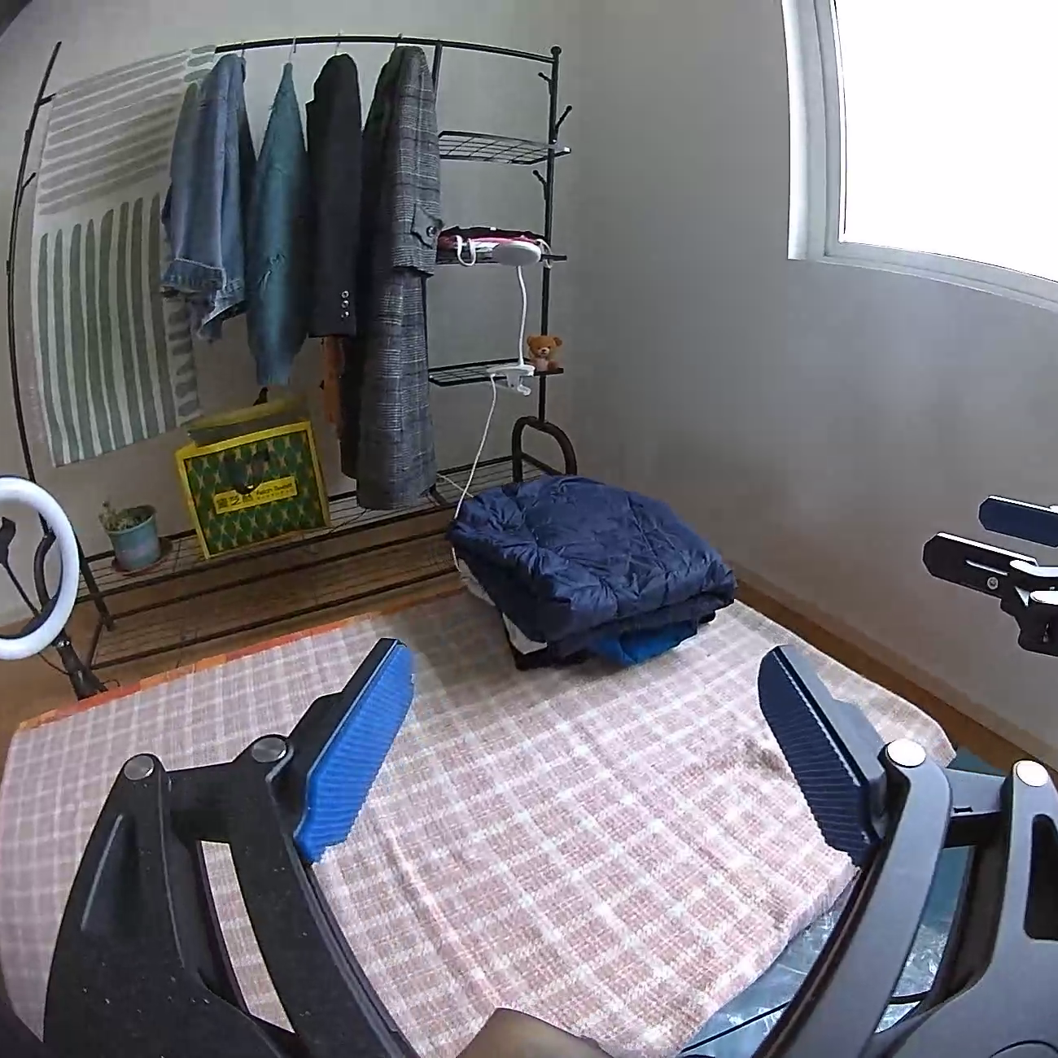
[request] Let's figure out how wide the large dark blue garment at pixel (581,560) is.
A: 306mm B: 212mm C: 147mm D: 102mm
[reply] A
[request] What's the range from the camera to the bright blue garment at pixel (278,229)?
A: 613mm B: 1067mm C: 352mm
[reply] A
